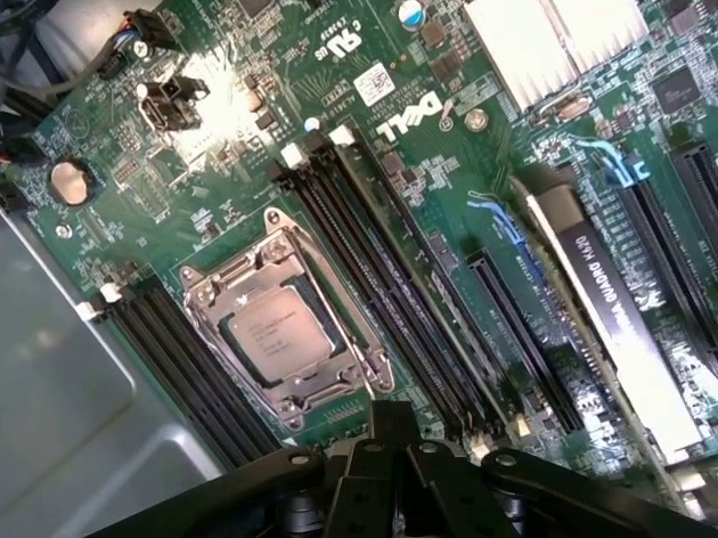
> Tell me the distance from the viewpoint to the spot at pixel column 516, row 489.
0.092 m.
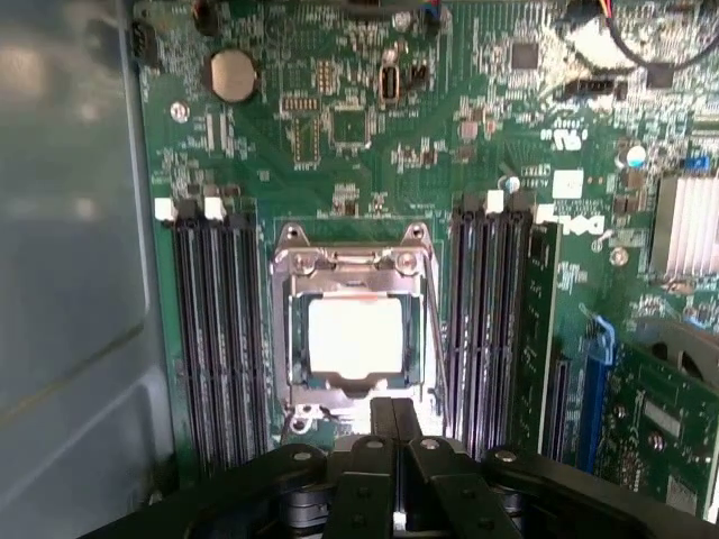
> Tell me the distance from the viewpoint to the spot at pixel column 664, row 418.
0.164 m.
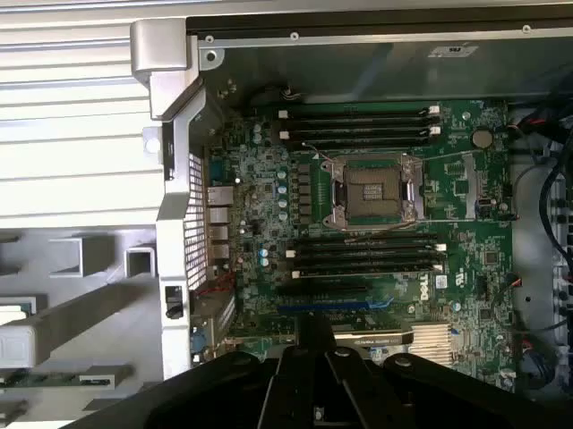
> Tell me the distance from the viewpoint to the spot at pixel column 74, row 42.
0.371 m.
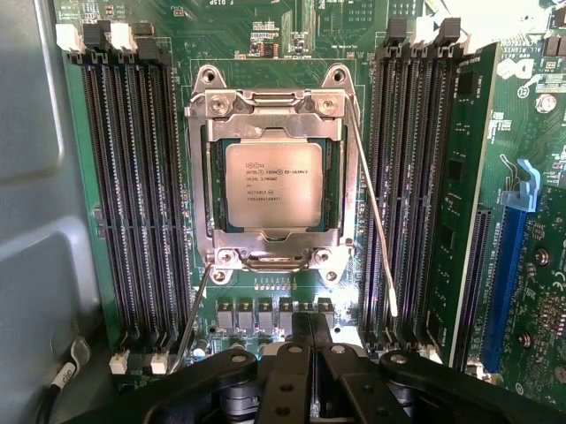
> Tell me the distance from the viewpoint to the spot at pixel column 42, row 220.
0.142 m.
